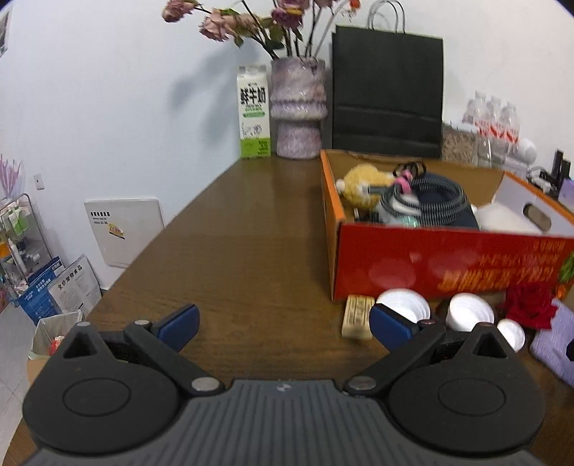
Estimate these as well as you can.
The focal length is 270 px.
The distance from the camera to the spot at pixel column 287, row 305 is 8.3 inches.
In the comparison between the spot at pixel column 186, row 294 and the spot at pixel column 273, row 349, the closer to the camera is the spot at pixel column 273, row 349.
Relative to the camera, the spot at pixel column 129, row 290 sits at a depth of 8.9 inches.
The estimated distance from the spot at pixel column 180, row 287 to the spot at pixel column 84, row 90 is 39.0 inches.
The range from the camera to the spot at pixel column 180, row 287 is 9.1 inches.
The distance between the lens and the spot at pixel column 452, row 214 is 8.2 inches.
The estimated depth of the spot at pixel column 84, row 90 from the camera is 26.3 inches.
